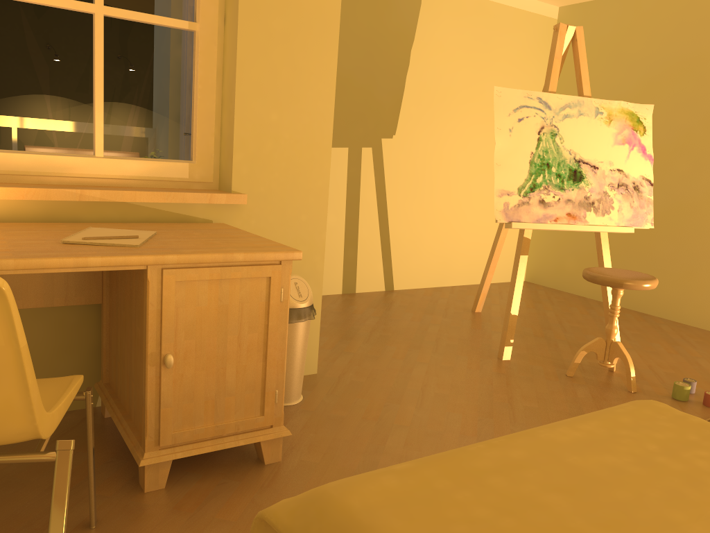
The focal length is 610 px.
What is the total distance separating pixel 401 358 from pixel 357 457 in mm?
1126

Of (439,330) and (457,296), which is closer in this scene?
(439,330)

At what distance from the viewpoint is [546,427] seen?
57.6 inches

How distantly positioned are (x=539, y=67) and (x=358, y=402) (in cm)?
385

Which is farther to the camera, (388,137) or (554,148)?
(388,137)

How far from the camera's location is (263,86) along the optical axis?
2.50 meters

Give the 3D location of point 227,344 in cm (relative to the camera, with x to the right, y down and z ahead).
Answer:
(-39, 24, 188)

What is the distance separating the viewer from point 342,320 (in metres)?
3.88

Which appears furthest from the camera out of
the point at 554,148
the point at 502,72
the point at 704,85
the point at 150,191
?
the point at 502,72

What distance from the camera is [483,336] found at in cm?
376

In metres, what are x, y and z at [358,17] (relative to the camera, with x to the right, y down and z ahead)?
(0.03, -1.72, 4.24)

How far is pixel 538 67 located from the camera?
208 inches

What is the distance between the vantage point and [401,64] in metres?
4.51

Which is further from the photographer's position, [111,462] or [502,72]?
[502,72]

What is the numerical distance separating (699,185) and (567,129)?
159 centimetres

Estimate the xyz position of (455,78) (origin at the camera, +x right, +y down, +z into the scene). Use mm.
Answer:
(789, -1472, 4808)

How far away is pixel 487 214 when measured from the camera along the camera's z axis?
17.3 ft

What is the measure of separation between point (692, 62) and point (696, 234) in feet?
3.99

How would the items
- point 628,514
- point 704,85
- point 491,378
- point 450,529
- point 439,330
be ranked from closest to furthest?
point 450,529 → point 628,514 → point 491,378 → point 439,330 → point 704,85

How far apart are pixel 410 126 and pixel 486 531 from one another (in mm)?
3929

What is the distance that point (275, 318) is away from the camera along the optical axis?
6.37ft

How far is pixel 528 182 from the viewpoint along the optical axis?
3300 millimetres

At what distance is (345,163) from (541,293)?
6.73ft
